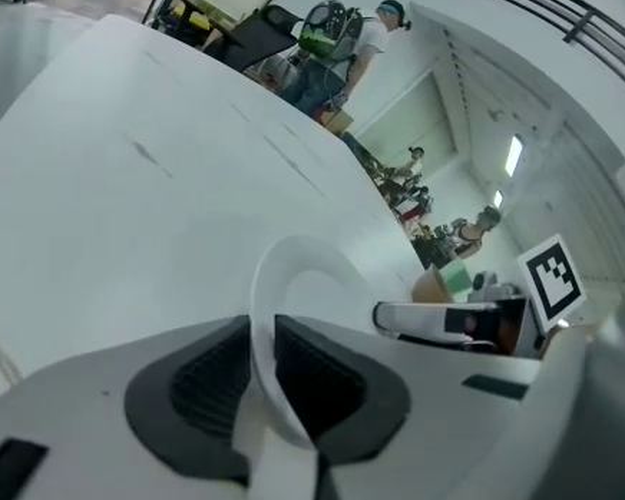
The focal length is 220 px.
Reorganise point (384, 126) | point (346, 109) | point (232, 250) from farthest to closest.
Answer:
point (384, 126), point (346, 109), point (232, 250)

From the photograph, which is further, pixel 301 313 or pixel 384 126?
pixel 384 126

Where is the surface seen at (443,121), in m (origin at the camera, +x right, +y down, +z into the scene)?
(2.764, -2.419, 3.724)

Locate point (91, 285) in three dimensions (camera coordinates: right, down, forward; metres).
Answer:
(-0.090, 0.020, 0.062)

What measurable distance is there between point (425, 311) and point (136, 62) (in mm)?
378

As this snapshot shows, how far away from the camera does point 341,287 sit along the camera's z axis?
0.186m

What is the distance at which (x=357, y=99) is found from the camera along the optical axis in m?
2.699

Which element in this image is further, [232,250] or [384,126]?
[384,126]

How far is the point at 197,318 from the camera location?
3.82 inches

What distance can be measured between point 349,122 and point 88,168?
3543 mm

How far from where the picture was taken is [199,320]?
0.323 ft

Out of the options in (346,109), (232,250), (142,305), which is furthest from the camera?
(346,109)

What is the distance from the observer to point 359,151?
12.253ft

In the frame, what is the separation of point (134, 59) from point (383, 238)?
0.464 m

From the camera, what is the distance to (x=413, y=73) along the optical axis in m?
2.553

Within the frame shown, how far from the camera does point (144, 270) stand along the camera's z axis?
8.4 cm

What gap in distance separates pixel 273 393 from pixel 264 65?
2.286m

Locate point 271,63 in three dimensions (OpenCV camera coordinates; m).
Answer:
(-0.298, -1.721, 1.537)

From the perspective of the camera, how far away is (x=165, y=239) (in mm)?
99

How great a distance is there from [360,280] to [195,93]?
0.869ft

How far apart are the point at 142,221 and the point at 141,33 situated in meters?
0.329

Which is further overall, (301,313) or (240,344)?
(301,313)

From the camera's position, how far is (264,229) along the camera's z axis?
0.167 meters
